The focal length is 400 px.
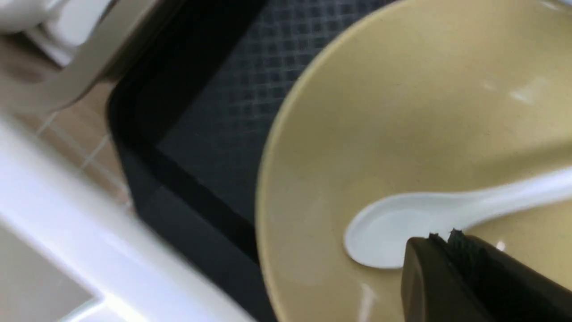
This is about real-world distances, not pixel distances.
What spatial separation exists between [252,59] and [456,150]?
0.476 feet

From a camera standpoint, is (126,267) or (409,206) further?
(409,206)

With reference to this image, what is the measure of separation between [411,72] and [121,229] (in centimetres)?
16.4

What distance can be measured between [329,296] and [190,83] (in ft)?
0.529

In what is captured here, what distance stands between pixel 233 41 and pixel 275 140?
0.382 ft

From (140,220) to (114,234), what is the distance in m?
0.115

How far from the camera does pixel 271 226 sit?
0.188 m

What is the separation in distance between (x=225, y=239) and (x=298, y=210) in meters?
0.055

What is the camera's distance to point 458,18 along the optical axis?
0.201 meters

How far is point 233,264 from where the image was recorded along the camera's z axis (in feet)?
0.773

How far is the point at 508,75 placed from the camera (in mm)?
229

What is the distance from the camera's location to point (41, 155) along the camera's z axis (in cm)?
13.6

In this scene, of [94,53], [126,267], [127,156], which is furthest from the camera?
[127,156]

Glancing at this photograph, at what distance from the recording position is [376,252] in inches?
9.75

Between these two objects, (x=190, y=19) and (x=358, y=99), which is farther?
(x=190, y=19)

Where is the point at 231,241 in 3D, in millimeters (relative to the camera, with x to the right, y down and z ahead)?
(-33, 44, 237)

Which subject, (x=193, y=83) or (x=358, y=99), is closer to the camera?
(x=358, y=99)

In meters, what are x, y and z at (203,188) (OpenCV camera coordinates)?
(-0.055, 0.015, 0.264)

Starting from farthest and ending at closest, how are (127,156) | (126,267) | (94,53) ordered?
(127,156), (94,53), (126,267)

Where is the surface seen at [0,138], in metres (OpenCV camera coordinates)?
(-0.095, -0.009, 0.134)

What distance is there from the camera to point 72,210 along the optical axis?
0.433 ft

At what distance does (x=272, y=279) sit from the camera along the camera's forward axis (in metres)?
0.185

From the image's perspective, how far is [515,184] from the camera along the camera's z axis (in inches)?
9.02
